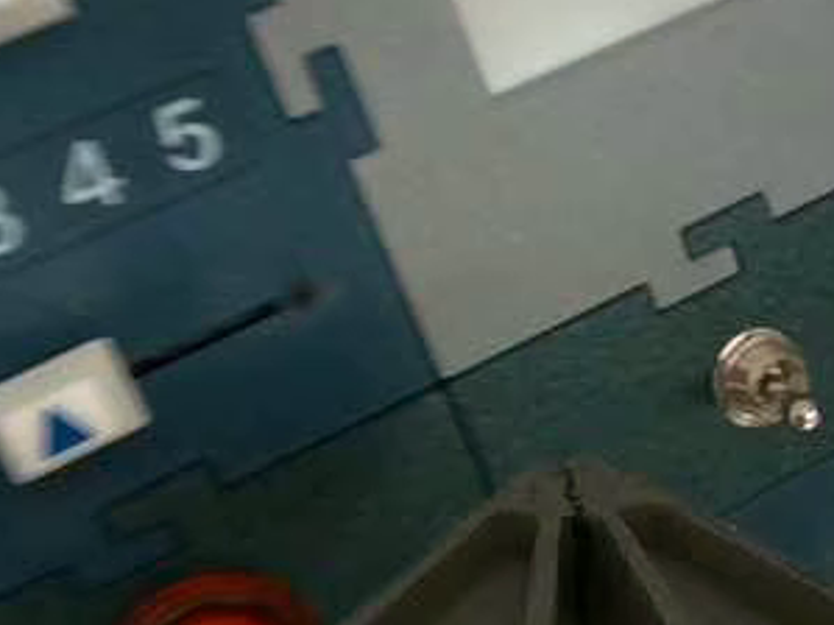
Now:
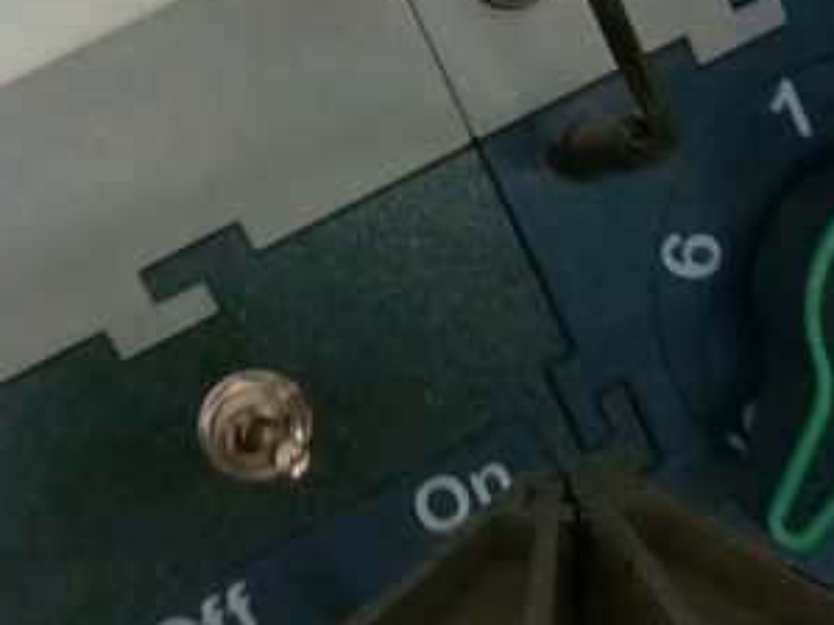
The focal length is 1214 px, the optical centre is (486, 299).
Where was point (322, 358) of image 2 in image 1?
[816, 320]
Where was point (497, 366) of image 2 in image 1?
out of view
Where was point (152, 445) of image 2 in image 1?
[675, 390]
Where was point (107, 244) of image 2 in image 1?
[657, 204]
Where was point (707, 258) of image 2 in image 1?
out of view
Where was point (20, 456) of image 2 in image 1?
[566, 393]
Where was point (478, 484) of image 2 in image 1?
out of view
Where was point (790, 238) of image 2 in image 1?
out of view
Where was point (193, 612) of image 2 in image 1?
hidden
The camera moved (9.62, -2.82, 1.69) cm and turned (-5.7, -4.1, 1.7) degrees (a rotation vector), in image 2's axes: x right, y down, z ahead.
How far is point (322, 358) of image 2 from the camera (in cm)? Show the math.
In image 1: (816, 320)
Lens distortion: small
Without the rotation = (816, 320) rotated by (5.7, 4.1, -1.7) degrees = (911, 187)
Shift in x = 911 − 322 = 589 px
Pixels from centre = 911 − 486 = 425 px
Depth = (focal length × move right − pixels from centre × move ahead) / shift = (1214 × 9.62 − 425 × 1.69) / 589 = (11678.68 − 718.25) / 589 = 10960.43 / 589 = 18.6 cm
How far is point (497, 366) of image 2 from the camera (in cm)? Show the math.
In image 1: out of view, so can't triangulate
Estimated depth ≈ 19.3 cm
